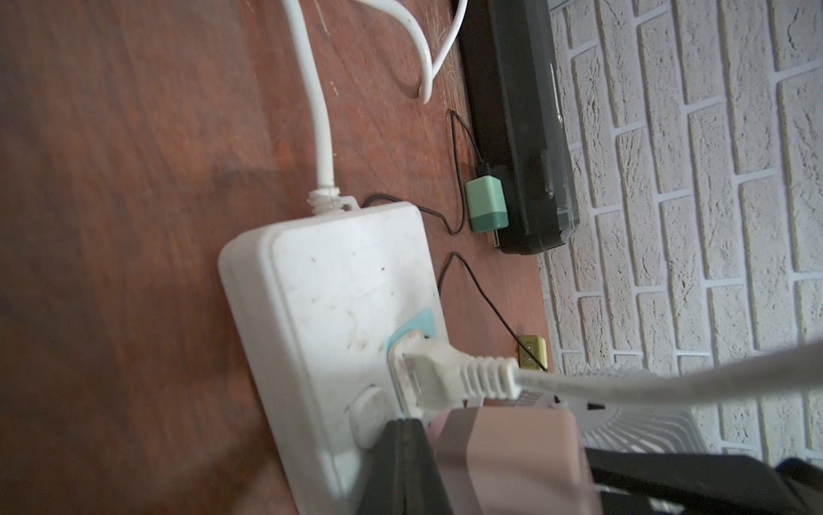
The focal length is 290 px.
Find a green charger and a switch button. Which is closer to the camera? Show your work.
Green charger: at (486, 202), depth: about 25.8 cm
Switch button: at (367, 414), depth: about 9.2 cm
Depths: 9.2 < 25.8
Answer: switch button
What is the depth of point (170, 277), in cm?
7.4
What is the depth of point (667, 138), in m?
0.48
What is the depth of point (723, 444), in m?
0.52
